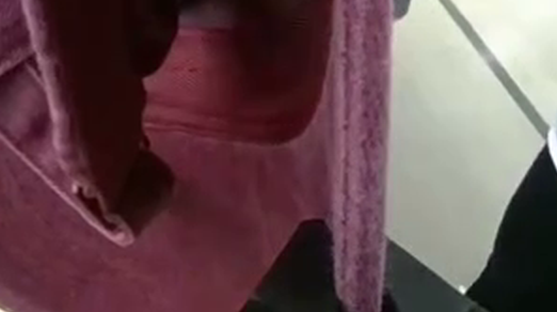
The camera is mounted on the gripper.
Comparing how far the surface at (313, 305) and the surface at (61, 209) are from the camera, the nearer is the surface at (313, 305).
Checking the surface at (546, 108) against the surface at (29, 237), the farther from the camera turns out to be the surface at (546, 108).
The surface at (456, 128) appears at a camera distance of 2.05 metres.
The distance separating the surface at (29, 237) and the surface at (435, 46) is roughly 2.29 metres.
